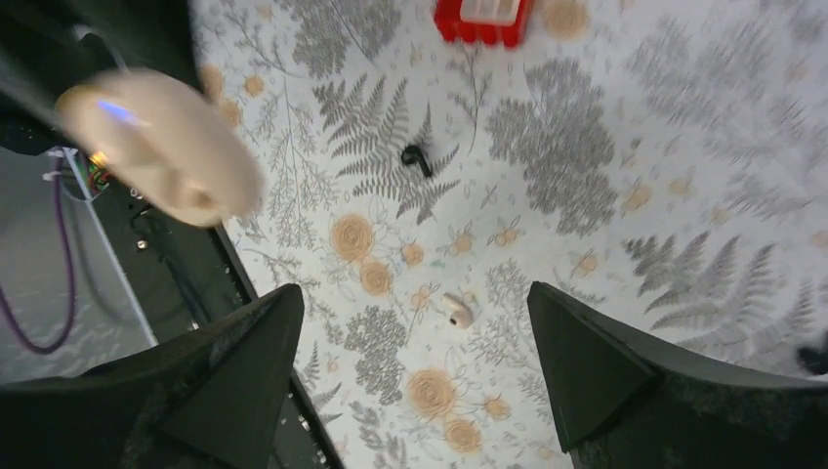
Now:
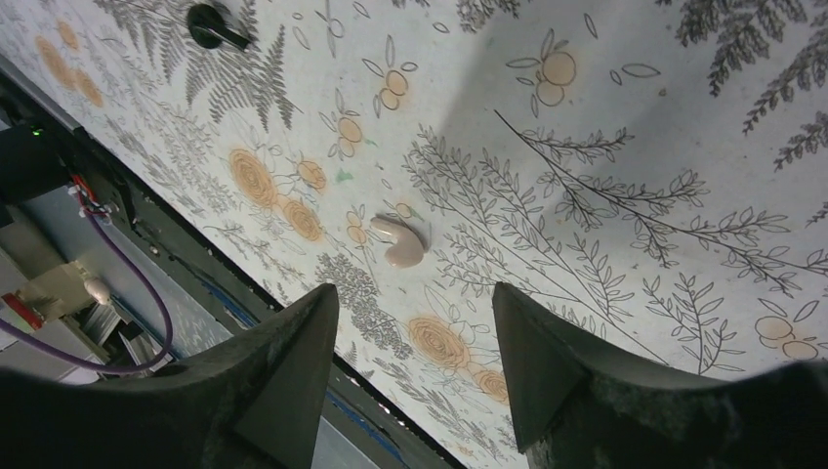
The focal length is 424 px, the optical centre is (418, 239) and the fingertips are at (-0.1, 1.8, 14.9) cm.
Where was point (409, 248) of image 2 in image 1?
[458, 320]
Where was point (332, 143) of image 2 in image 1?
[445, 244]
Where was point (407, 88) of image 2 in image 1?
[514, 240]
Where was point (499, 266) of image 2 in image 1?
[512, 345]
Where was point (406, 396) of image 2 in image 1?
[360, 443]
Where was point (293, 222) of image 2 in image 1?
[364, 276]
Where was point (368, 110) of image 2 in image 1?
[483, 239]
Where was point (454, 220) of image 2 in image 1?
[499, 312]
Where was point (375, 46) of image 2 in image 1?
[509, 216]
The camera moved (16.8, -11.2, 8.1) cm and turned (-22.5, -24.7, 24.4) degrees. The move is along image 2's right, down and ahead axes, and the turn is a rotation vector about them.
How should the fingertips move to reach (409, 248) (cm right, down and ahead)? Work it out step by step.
Same point in image 1: (458, 320)
Lens distortion: small
Corrected for the turn = (458, 320) rotated by (22.5, 24.7, -24.4) degrees = (660, 80)
Parallax in x = 660 - 409 = 251 px
Pixels from centre = 660 - 418 = 242 px
Depth = (focal length * move right - pixels from centre * move ahead) / parallax = (424 * 16.8 - 242 * 8.1) / 251 = (7123.2 - 1960.2) / 251 = 5163 / 251 = 20.6 cm
Right of the camera = (x - centre x) * depth / focal length = (409 - 418) * 20.6 / 424 = -0.4 cm
Down from the camera = (y - centre y) * depth / focal length = (248 - 239) * 20.6 / 424 = 0.4 cm
Offset = (right, down, depth) - fingertips = (-0.4, 0.4, 20.6) - (-0.1, 1.8, 14.9) = (-0.3, -1.4, 5.7) cm
Between the fingers? no
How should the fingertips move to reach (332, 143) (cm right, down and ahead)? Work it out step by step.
Same point in image 1: (445, 244)
Lens distortion: small
Corrected for the turn = (445, 244) rotated by (22.5, 24.7, -24.4) degrees = (613, 0)
Parallax in x = 613 - 332 = 281 px
Pixels from centre = 613 - 418 = 195 px
Depth = (focal length * move right - pixels from centre * move ahead) / parallax = (424 * 16.8 - 195 * 8.1) / 281 = (7123.2 - 1579.5) / 281 = 5543.7 / 281 = 19.7 cm
Right of the camera = (x - centre x) * depth / focal length = (332 - 418) * 19.7 / 424 = -4.0 cm
Down from the camera = (y - centre y) * depth / focal length = (143 - 239) * 19.7 / 424 = -4.5 cm
Offset = (right, down, depth) - fingertips = (-4.0, -4.5, 19.7) - (-0.1, 1.8, 14.9) = (-3.9, -6.3, 4.8) cm
Between the fingers? no
